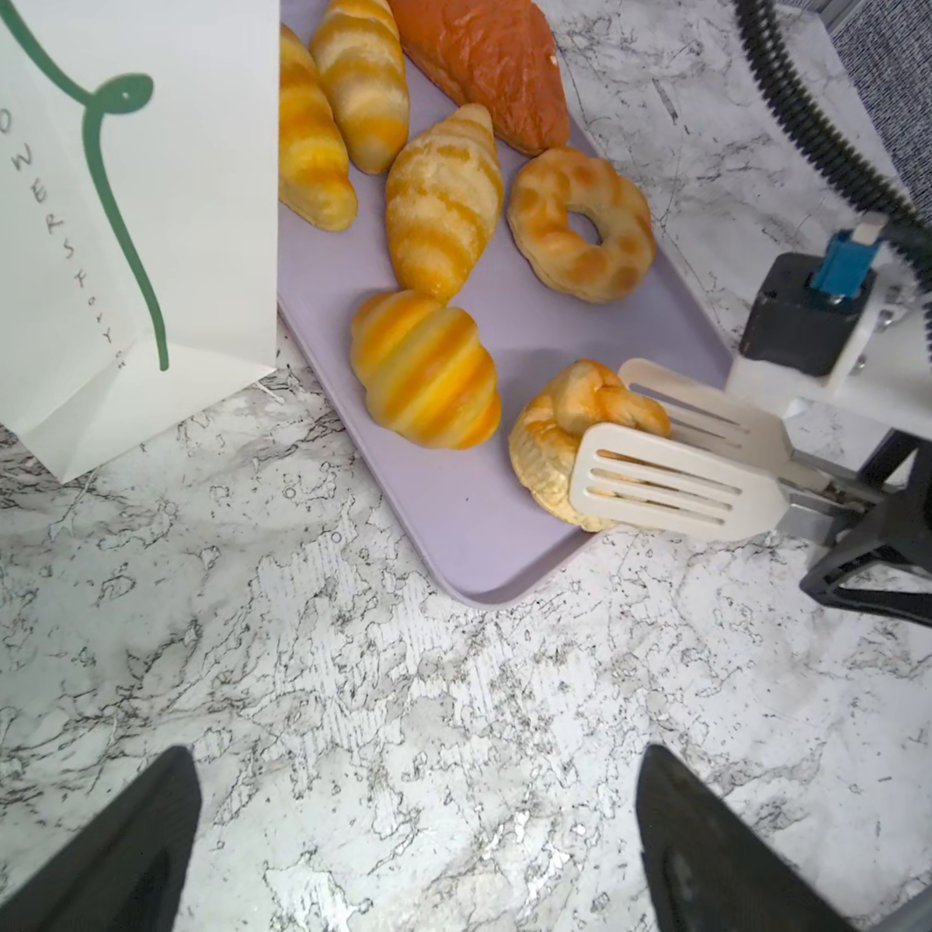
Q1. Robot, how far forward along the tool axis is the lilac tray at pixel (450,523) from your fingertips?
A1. The lilac tray at pixel (450,523): 17.7 centimetres.

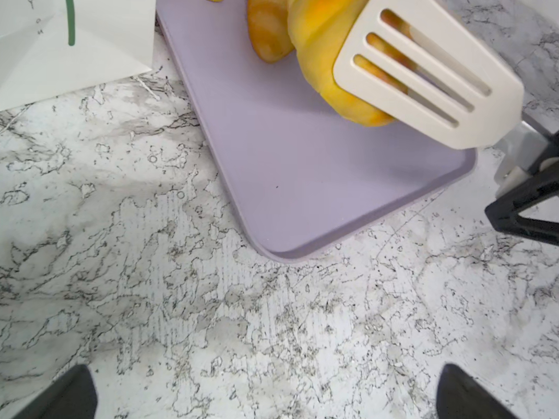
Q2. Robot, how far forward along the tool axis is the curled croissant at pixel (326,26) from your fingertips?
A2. The curled croissant at pixel (326,26): 13.4 centimetres.

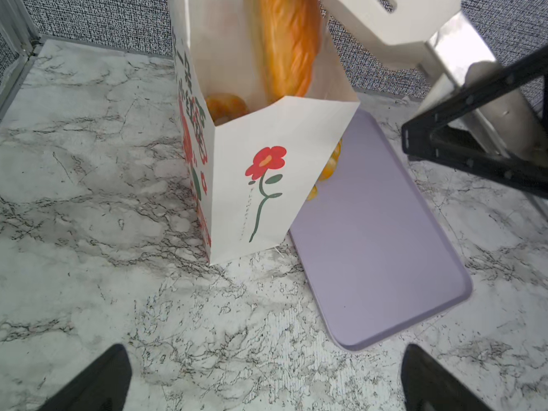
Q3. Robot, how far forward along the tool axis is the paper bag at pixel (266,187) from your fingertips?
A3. The paper bag at pixel (266,187): 18.5 centimetres.

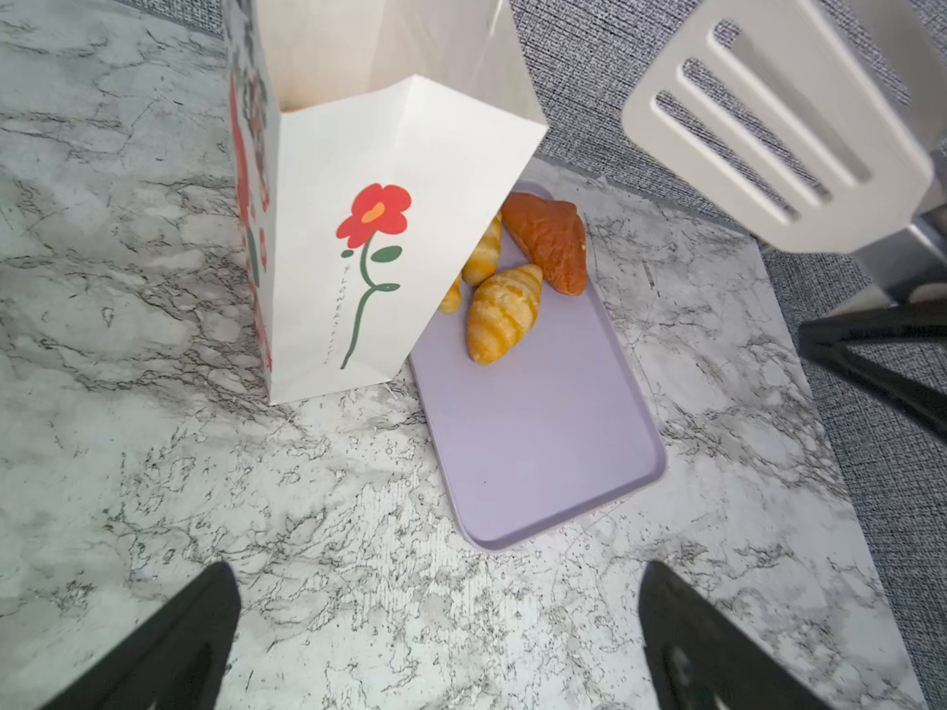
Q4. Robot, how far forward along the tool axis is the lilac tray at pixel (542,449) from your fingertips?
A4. The lilac tray at pixel (542,449): 27.0 centimetres.

